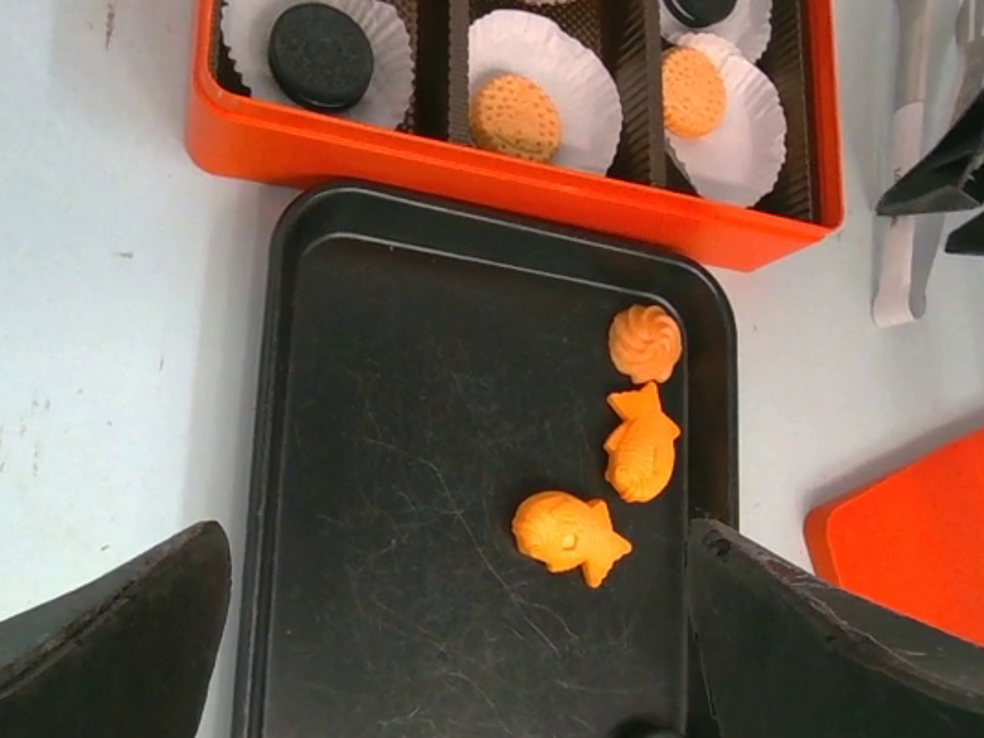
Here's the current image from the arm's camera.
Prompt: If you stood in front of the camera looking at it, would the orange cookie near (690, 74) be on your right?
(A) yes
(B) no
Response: (B)

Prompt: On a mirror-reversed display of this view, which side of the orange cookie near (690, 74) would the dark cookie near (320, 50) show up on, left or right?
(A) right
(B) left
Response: (A)

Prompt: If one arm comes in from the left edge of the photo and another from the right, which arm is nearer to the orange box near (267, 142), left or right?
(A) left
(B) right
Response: (A)

